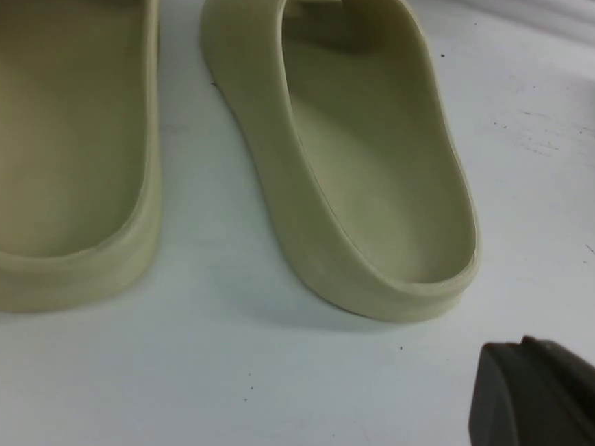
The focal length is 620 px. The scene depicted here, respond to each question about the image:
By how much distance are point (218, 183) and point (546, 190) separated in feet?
0.64

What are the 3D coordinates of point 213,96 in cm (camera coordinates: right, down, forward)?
(-4.4, -6.6, 32.2)

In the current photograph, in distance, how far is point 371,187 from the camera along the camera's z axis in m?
0.29

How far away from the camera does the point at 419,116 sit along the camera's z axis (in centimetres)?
30.5

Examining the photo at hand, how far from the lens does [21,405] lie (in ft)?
0.61

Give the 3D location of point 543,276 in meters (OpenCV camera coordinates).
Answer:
(0.120, 0.026, 0.307)

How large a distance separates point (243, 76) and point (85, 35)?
7.7cm

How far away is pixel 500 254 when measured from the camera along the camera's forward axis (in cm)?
30.8

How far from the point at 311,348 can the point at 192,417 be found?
0.179ft

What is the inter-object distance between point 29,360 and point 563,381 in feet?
0.53

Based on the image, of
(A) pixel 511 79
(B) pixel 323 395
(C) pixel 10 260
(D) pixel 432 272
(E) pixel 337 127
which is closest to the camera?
(C) pixel 10 260

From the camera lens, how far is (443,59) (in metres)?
0.43

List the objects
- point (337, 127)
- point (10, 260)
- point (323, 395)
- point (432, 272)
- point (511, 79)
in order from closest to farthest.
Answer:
1. point (10, 260)
2. point (323, 395)
3. point (432, 272)
4. point (337, 127)
5. point (511, 79)

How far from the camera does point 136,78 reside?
28.2 centimetres

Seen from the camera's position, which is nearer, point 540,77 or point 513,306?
point 513,306

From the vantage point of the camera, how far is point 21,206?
22.9cm

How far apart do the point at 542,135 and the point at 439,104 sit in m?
0.14

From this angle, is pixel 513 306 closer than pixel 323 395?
No

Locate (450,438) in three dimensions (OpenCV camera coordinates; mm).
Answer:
(56, 79, 227)

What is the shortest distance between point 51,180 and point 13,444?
4.08 inches

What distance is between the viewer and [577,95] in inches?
18.05

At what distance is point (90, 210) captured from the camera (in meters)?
0.24

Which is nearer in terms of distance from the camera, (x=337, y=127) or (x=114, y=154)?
(x=114, y=154)
